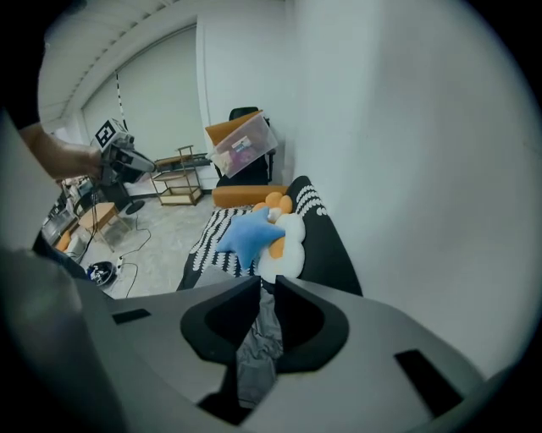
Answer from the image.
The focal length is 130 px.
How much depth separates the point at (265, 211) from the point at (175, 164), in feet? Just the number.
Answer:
2.8
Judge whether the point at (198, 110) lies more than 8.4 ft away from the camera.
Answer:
no
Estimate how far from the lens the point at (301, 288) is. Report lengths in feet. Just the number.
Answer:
0.3
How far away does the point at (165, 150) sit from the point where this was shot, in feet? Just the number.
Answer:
5.2
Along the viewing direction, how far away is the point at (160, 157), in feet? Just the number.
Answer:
5.4
